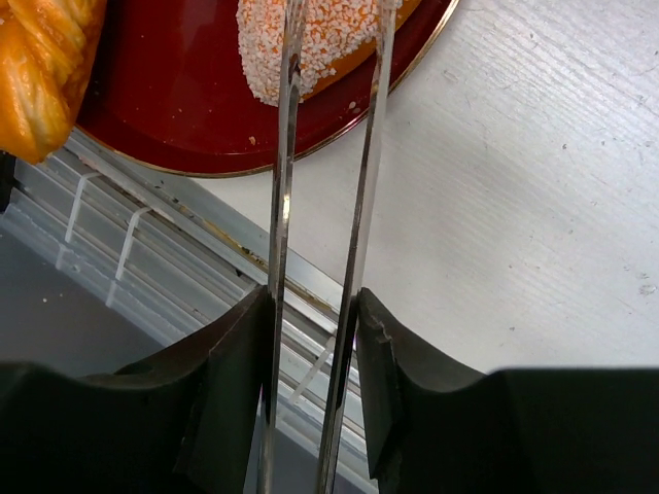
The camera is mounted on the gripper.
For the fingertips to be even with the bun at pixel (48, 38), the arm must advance 130 mm.
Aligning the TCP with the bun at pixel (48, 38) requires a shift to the left.
